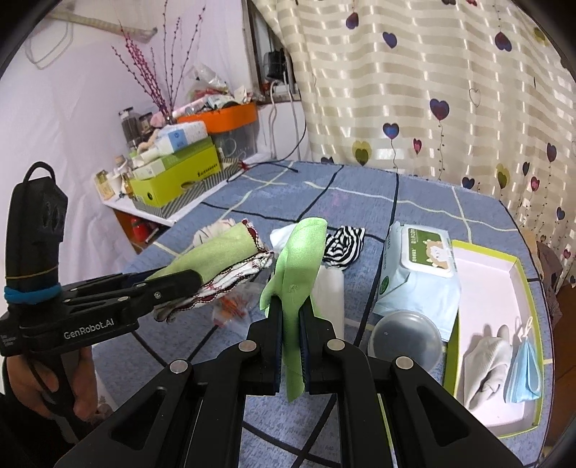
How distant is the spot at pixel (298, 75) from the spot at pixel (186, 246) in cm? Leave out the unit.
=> 53.6
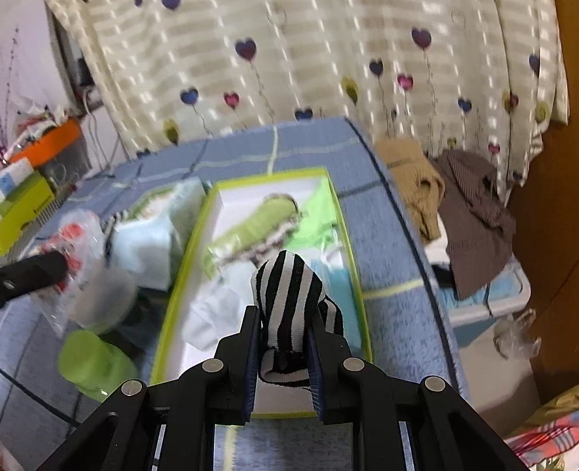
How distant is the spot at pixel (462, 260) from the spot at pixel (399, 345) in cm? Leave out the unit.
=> 47.7
